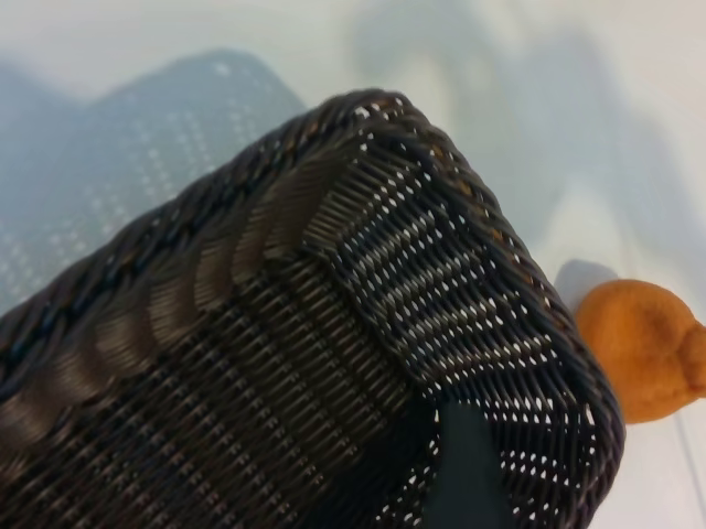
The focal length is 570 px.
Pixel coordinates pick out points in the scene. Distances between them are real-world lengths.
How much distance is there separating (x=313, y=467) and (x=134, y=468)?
0.177 ft

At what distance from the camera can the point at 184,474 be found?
16.4 cm

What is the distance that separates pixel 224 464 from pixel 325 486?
3.4cm

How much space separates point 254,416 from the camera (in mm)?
173

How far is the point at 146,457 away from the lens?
0.160 m

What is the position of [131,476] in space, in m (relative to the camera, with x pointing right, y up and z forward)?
(-0.062, -0.062, 0.158)

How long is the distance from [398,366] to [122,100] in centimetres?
12.1

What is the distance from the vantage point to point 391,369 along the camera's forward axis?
0.641 feet

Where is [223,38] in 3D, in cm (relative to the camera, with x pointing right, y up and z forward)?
(-4.4, 7.0, 18.7)

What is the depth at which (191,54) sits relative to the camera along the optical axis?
0.182 m

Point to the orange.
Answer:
(640, 347)

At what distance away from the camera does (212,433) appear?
16.8 centimetres

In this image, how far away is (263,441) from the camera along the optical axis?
0.571 feet

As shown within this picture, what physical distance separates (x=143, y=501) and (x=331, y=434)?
0.188ft

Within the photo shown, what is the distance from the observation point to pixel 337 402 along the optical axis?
0.187m
